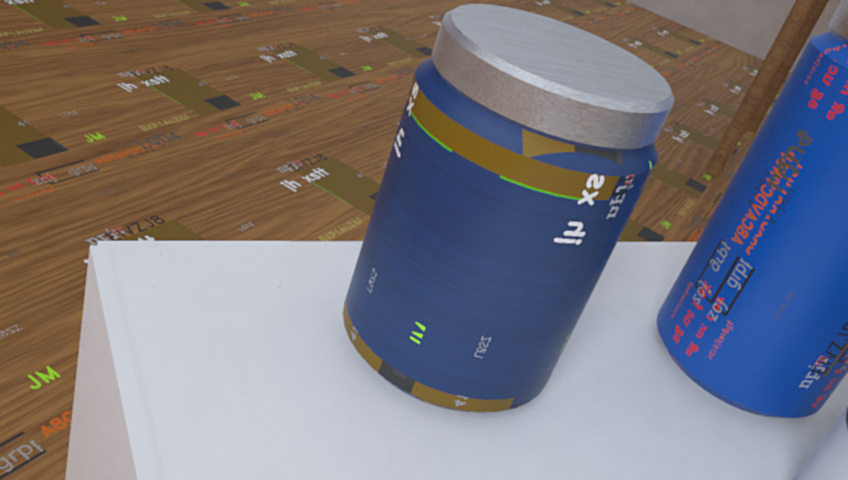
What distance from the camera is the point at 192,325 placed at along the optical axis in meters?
0.269

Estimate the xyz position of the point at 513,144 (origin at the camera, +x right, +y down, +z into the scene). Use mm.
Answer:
(24, -26, 219)

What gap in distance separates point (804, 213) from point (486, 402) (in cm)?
12.9

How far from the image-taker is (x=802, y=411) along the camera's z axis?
317 mm

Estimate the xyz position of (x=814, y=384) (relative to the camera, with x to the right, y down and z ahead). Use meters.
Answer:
(0.148, 0.055, 0.309)

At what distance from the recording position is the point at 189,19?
135.8 centimetres

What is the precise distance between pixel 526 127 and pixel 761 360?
0.151m

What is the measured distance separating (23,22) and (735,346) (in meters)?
1.147

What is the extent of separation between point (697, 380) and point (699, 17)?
2.477 meters

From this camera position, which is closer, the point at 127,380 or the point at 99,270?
the point at 127,380

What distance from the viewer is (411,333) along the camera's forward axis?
0.255m

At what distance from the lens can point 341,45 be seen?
147.3 cm

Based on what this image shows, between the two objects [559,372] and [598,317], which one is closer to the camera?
[559,372]

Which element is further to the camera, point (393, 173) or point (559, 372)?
point (559, 372)

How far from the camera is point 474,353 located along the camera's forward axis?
0.827ft

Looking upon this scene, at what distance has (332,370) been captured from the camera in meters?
0.271

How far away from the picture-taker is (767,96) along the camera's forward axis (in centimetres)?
175.2
